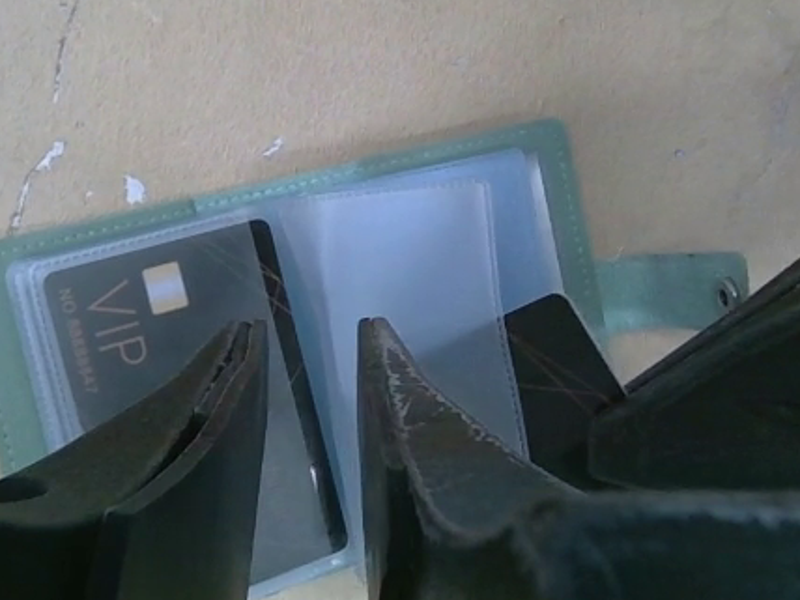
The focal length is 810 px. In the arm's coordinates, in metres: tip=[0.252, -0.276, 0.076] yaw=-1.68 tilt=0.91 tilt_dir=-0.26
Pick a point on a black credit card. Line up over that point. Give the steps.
Black credit card: pixel (144, 301)
Where the gripper would land: (281, 317)
Error right in the image: about -0.032 m
Error up in the image: about 0.005 m
Image right, in the arm's axes = (cos(yaw), sin(yaw)) = (cos(-1.68), sin(-1.68)) = (-0.109, -0.994)
Image up, in the arm's axes = (-sin(yaw), cos(yaw)) = (0.994, -0.109)
Move = error right * image right + error up * image up = -0.032 * (-0.109, -0.994) + 0.005 * (0.994, -0.109) = (0.008, 0.031) m
New position = tip + move = (0.252, -0.276) + (0.008, 0.031) = (0.260, -0.245) m
Distance to move = sqrt(0.008^2 + 0.031^2) = 0.032 m
Lined up before moving (within 0.02 m)? 0.032 >= 0.02, so no
